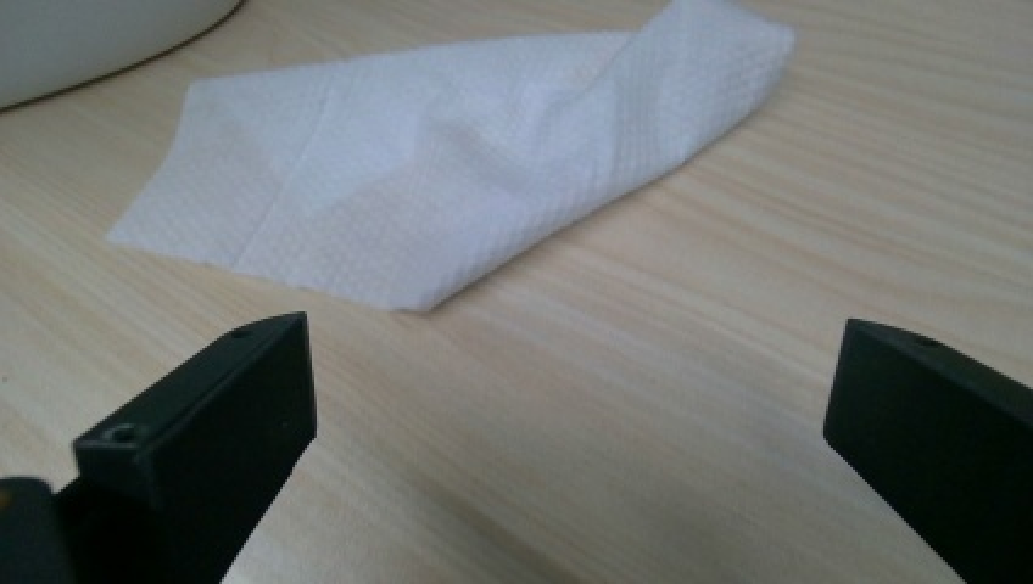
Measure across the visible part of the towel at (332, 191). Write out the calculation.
Actual span: about 20.3 cm
Opposite edges: (113, 228), (733, 125)
Span in the image = sqrt((733 - 113)^2 + (228 - 125)^2) = 628 px
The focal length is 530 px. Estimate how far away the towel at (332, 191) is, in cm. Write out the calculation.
Distance from the camera = focal length * actual span / span in the image = 530 * 20.3 / 628 = 17.1 cm
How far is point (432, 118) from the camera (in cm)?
18.1
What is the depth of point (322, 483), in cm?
12.8
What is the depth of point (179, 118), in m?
0.188
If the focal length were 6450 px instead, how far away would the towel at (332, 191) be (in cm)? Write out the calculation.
Distance from the camera = focal length * actual span / span in the image = 6450 * 20.3 / 628 = 208.5 cm
